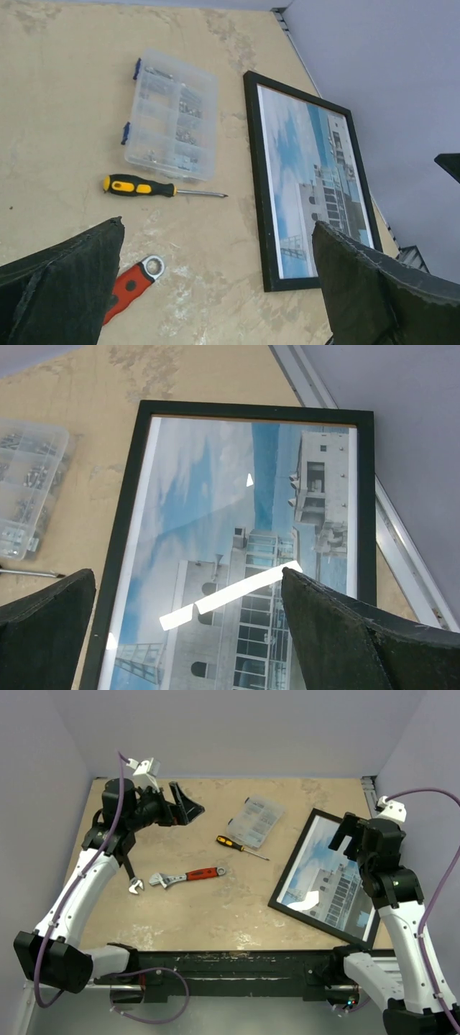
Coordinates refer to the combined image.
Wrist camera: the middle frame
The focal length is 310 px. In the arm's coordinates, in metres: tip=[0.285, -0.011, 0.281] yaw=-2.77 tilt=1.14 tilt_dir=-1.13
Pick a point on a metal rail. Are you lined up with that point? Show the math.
Metal rail: pixel (398, 553)
Spot straight below the gripper: (219, 606)
Offset right in the picture ≈ 0.235 m
Offset up in the picture ≈ 0.066 m
Picture right, in the arm's axes = (cos(yaw), sin(yaw)) = (cos(-2.77), sin(-2.77)) = (-0.932, -0.363)
Picture up, in the arm's axes = (-sin(yaw), cos(yaw)) = (0.363, -0.932)
Move = offset right × picture right + offset up × picture up = 0.235 × (-0.932, -0.363) + 0.066 × (0.363, -0.932) = (-0.195, -0.147) m
Target = tip + move = (0.285, -0.011) + (-0.195, -0.147) = (0.090, -0.158) m
Length of the move = √((-0.195)² + (-0.147)²) = 0.244 m
Lined up (within 0.02 m)? 0.244 ≥ 0.02, so no
